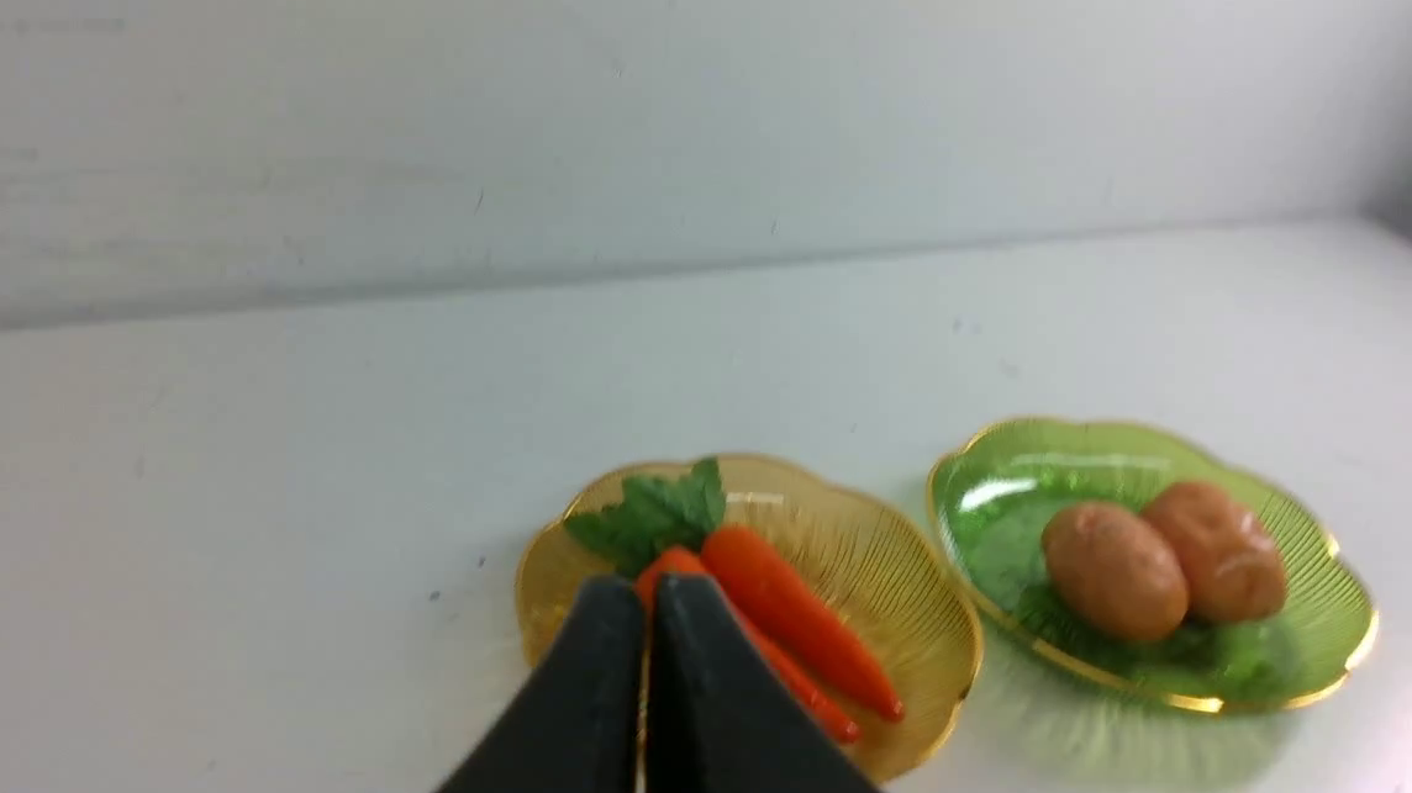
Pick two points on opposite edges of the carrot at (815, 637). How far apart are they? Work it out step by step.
Actual size: about 13.5 cm
Edges: (711, 533), (898, 721)
Size in pixels = sqrt((898 - 711)^2 + (721 - 533)^2) = 265 px
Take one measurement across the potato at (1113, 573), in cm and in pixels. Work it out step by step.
Actual size: about 6.2 cm
Edges: (1080, 616), (1150, 528)
Size in pixels = sqrt((1150 - 1080)^2 + (616 - 528)^2) = 112 px
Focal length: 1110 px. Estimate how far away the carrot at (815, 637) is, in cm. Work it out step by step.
Distance from the camera = focal length * actual size / size in pixels = 1110 * 13.5 / 265 = 56.5 cm
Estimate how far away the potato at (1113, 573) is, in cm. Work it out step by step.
Distance from the camera = focal length * actual size / size in pixels = 1110 * 6.2 / 112 = 61.4 cm
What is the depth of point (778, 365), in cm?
87.4
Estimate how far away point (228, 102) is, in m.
0.779
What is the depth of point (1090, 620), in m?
0.631
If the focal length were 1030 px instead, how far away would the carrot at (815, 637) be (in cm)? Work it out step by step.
Distance from the camera = focal length * actual size / size in pixels = 1030 * 13.5 / 265 = 52.5 cm
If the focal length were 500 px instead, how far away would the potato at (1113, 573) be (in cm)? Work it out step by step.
Distance from the camera = focal length * actual size / size in pixels = 500 * 6.2 / 112 = 27.7 cm
